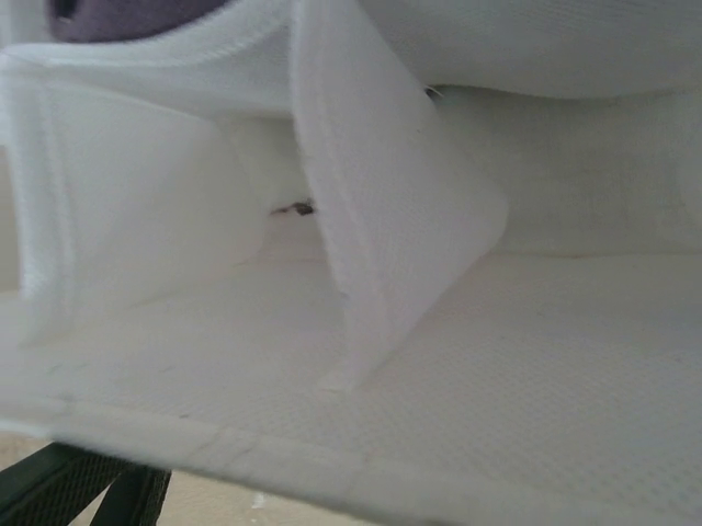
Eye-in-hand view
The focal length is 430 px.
(1) Find the depth of point (606, 126). Reply in plain English.
Solution: That's 12.5cm.
(2) Find the depth of point (285, 203). Reply in plain English.
Solution: That's 17.0cm.
(3) Find the depth of point (578, 220). Reply in plain English.
Solution: That's 13.4cm.
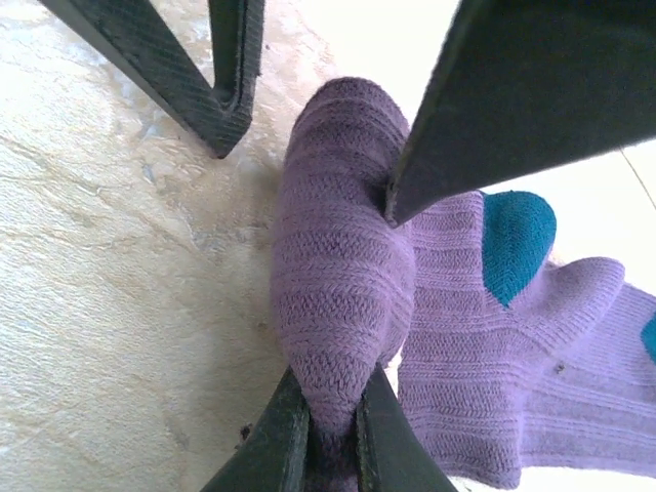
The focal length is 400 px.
(4) Find the depth of point (427, 291). Reply in plain English.
Solution: That's 11.9cm.
(5) Find the depth of point (67, 405). Reply in plain English.
Solution: That's 7.9cm.
(6) Find the depth of point (43, 232). Reply in plain English.
Solution: That's 8.5cm.
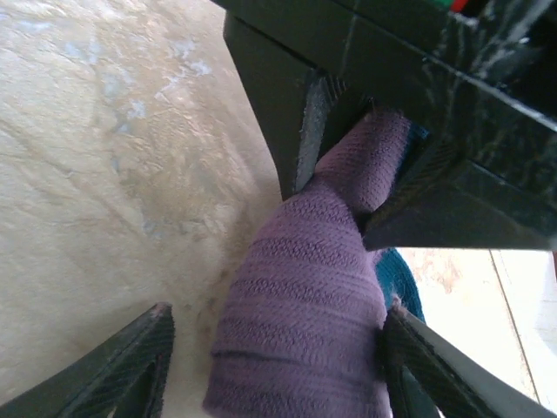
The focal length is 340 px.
(7) Find the depth of point (194, 210). Reply in plain English.
Solution: That's 11.3cm.
(8) Find the depth of point (64, 15). Reply in plain English.
Solution: That's 9.8cm.
(9) Find the depth of point (338, 360). Reply in plain English.
Solution: That's 7.7cm.
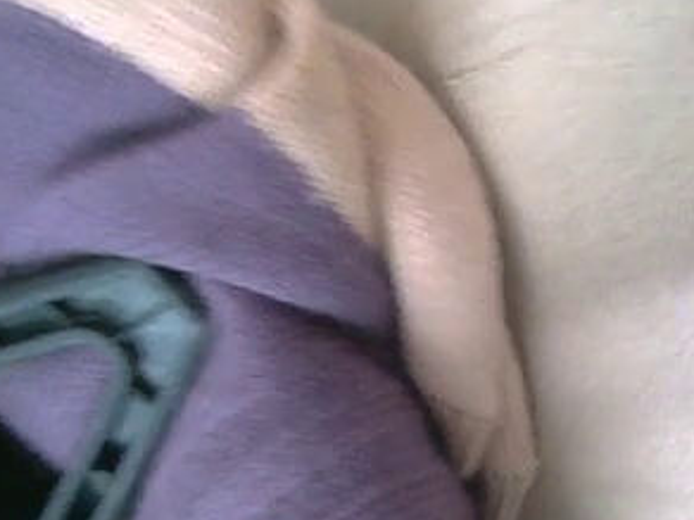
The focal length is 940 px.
(10) Find the depth of point (412, 426). Reply in plain English.
Solution: That's 12.2cm.
(11) Find the depth of point (267, 297). Reply in plain English.
Solution: That's 11.9cm.
(12) Find the depth of point (552, 373). Reply in plain English.
Solution: That's 12.2cm.
